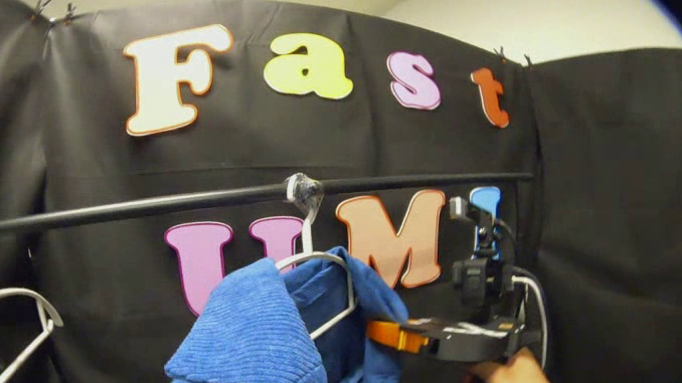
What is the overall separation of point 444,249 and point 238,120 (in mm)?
644

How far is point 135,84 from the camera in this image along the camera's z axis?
1.971 ft

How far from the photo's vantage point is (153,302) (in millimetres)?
553

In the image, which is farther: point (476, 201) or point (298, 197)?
point (476, 201)

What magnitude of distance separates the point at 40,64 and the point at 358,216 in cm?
92.6

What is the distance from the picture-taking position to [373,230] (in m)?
0.75

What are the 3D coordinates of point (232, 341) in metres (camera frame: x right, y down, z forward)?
(-0.044, 0.072, 0.117)

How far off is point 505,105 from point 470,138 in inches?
11.82

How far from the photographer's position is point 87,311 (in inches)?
18.77

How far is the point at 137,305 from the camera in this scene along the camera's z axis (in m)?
0.54

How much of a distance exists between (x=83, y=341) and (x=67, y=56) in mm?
810

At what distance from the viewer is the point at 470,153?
3.043ft

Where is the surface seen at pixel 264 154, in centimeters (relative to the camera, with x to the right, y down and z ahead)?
(-16.6, -9.6, 69.2)

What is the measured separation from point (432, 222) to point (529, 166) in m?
0.56

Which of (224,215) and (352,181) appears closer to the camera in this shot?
(352,181)

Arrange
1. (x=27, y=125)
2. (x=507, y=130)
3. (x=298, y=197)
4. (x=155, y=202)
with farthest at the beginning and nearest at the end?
(x=507, y=130) > (x=27, y=125) > (x=298, y=197) > (x=155, y=202)

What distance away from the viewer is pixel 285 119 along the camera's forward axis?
72.2cm

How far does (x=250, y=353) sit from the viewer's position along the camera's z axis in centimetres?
10.9

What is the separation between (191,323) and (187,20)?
33.77 inches

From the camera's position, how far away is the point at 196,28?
668 millimetres

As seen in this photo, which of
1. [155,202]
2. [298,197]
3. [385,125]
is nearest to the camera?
[155,202]

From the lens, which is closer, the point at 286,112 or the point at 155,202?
the point at 155,202

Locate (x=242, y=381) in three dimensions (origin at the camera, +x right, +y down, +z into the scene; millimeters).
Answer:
(-34, 80, 96)
